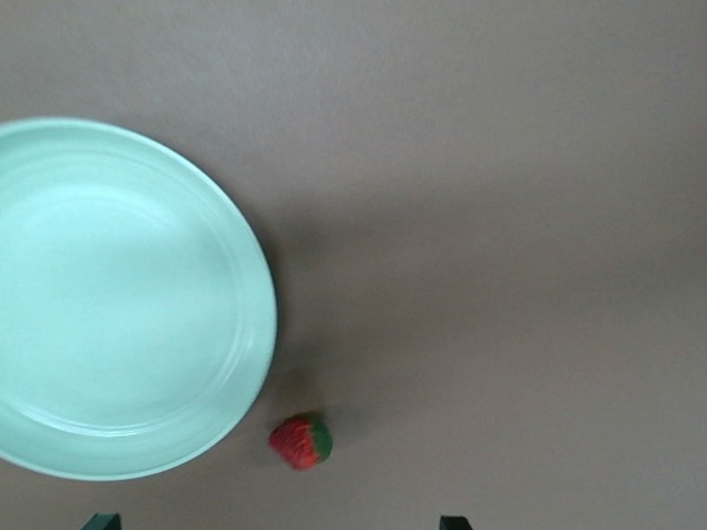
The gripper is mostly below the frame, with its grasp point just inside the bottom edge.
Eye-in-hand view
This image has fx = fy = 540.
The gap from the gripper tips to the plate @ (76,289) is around 7.8 inches.
